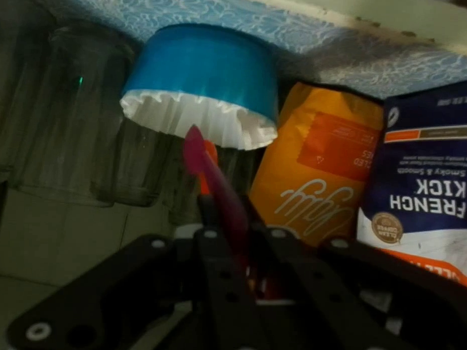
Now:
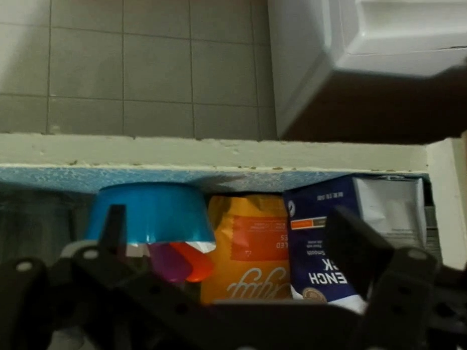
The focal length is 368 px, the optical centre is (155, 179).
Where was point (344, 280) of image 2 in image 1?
[438, 209]
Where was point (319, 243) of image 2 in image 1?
[420, 160]
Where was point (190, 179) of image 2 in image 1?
[282, 35]
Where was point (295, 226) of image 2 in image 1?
[390, 139]
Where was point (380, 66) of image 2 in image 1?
out of view
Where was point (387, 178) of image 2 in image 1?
out of view
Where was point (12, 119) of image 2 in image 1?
out of view
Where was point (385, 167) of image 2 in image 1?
out of view
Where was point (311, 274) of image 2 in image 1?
[393, 197]
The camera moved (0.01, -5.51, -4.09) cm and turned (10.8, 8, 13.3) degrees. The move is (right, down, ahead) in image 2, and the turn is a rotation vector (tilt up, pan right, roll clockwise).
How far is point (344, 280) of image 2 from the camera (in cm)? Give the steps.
In image 1: (438, 209)
Lens distortion: small
Without the rotation = (438, 209) rotated by (-10.8, -8, -13.3) degrees = (375, 218)
Shift in y = 218 − 280 = -62 px
Pixels from centre = 218 − 179 = 39 px
Depth = (focal length × move down − pixels from centre × move ahead) ÷ shift = (368 × (-5.51) − 39 × (-4.09)) ÷ (-62) = (-2027.68 − (-159.51)) ÷ (-62) = -1868.17 ÷ (-62) = 30.1 cm
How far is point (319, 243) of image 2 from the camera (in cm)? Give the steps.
In image 1: (420, 160)
Lens distortion: small
Without the rotation = (420, 160) rotated by (-10.8, -8, -13.3) degrees = (345, 178)
Shift in y = 178 − 243 = -65 px
Pixels from centre = 178 − 179 = -1 px
Depth = (focal length × move down − pixels from centre × move ahead) ÷ shift = (368 × (-5.51) − (-1) × (-4.09)) ÷ (-65) = (-2027.68 − 4.09) ÷ (-65) = -2031.77 ÷ (-65) = 31.3 cm
